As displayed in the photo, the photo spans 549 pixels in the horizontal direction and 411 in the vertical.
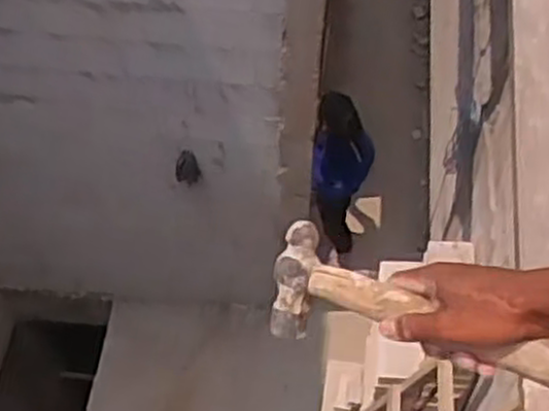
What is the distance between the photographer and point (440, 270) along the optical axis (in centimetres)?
65.2

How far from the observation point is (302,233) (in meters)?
0.718

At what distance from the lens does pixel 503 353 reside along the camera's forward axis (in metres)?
0.634

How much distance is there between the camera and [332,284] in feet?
2.319

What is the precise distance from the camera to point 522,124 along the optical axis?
1.965 meters

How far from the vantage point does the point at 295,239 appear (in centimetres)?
71.8

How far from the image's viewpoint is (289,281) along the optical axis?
0.726m

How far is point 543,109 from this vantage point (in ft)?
6.460

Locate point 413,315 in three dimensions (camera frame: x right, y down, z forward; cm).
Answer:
(11.2, 8.9, 64.9)

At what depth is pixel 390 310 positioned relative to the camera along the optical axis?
26.71 inches
